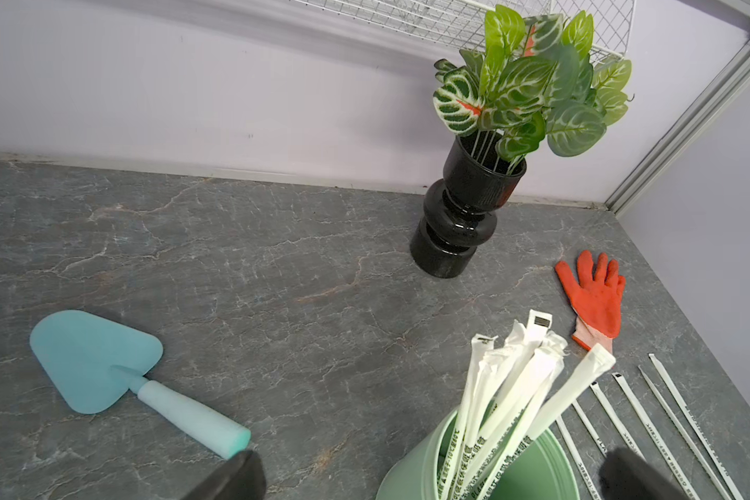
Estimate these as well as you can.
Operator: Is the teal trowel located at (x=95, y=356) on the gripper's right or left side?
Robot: left
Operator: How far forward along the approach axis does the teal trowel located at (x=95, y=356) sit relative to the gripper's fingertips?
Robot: 7 inches
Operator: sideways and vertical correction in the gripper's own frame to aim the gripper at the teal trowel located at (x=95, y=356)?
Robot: left 12 inches and down 5 inches
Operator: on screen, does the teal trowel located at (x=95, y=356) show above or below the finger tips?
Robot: above
